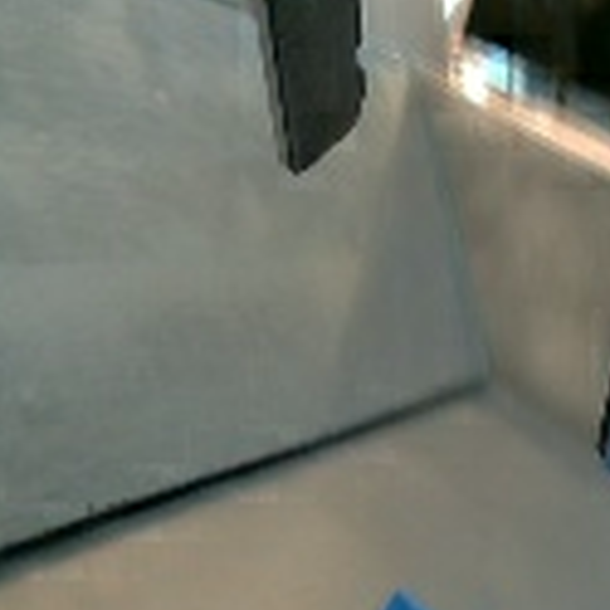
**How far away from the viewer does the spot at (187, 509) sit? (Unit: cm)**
34.2 centimetres

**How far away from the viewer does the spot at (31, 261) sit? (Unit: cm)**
32.8 centimetres

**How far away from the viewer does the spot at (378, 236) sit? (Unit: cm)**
52.4 centimetres

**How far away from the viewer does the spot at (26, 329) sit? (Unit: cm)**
31.6 centimetres

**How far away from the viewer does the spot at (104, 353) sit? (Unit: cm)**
33.7 centimetres

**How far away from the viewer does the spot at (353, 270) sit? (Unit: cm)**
48.9 centimetres

